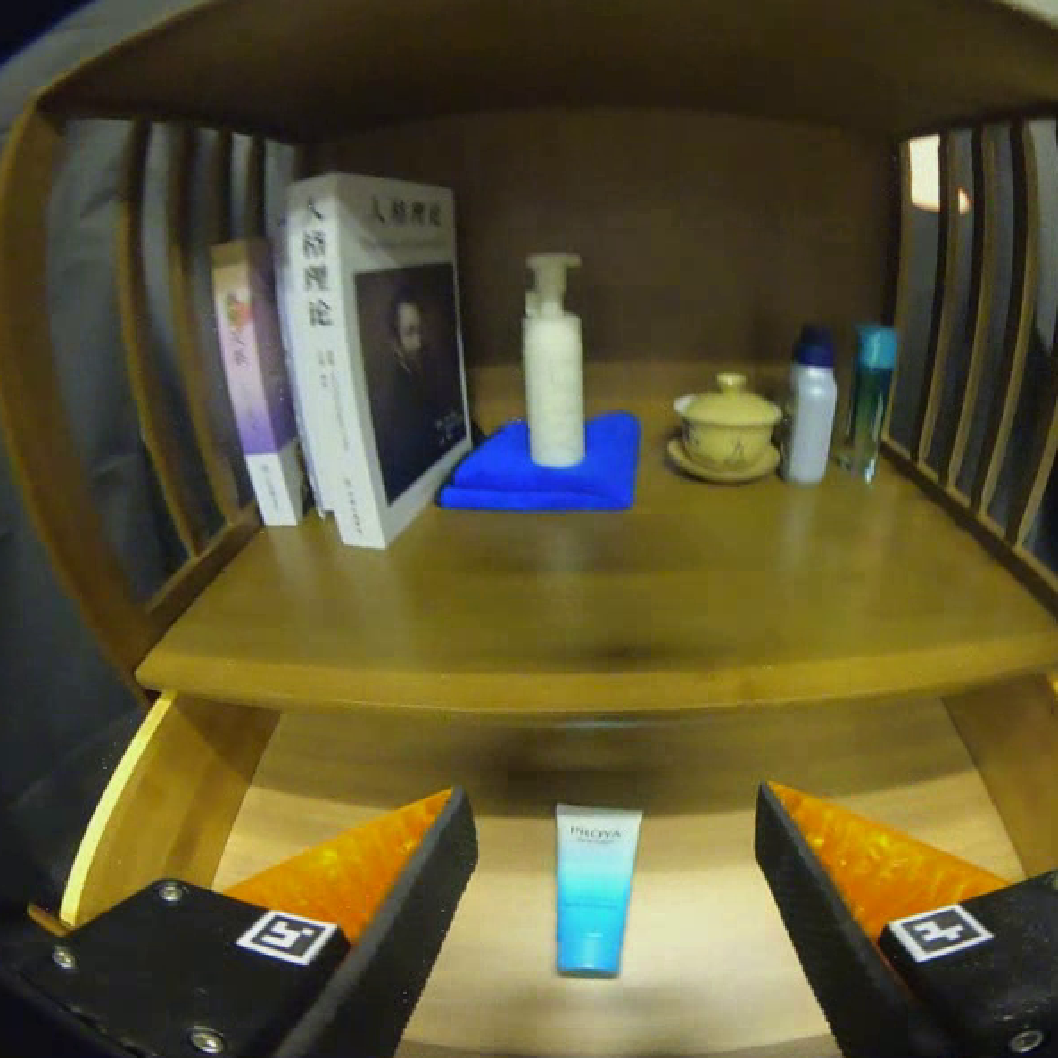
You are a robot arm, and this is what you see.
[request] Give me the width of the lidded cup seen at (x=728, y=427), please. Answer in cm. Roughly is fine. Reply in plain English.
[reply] A grasp on the lidded cup seen at (x=728, y=427) requires a jaw opening of about 7 centimeters.
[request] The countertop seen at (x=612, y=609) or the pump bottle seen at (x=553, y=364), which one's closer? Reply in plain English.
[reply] Of the pump bottle seen at (x=553, y=364) and the countertop seen at (x=612, y=609), nearest the camera position is the countertop.
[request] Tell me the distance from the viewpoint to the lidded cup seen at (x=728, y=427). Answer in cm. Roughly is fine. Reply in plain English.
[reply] The lidded cup seen at (x=728, y=427) is at a depth of 40 centimeters.
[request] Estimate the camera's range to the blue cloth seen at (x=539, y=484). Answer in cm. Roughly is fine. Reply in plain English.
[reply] From the viewpoint of this photo, the blue cloth seen at (x=539, y=484) is 40 centimeters away.
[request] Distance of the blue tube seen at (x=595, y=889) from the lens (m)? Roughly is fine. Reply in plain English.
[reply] In this image, the depth of the blue tube seen at (x=595, y=889) is roughly 0.26 meters.
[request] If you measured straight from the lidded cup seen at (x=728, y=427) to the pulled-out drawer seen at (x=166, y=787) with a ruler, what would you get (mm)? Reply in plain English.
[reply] The distance from the lidded cup seen at (x=728, y=427) to the pulled-out drawer seen at (x=166, y=787) is 447 millimeters.
